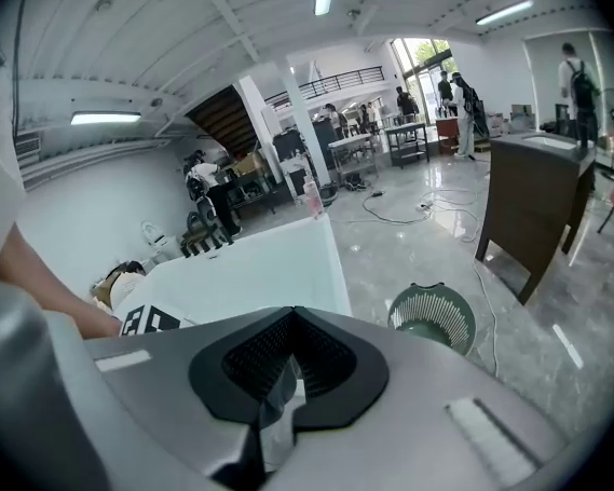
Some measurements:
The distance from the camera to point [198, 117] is 8.5 feet.
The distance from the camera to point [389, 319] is 1.9 feet.
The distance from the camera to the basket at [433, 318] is 2.1 feet.
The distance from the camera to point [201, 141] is 13.6 feet.
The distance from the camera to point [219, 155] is 9.9 feet.
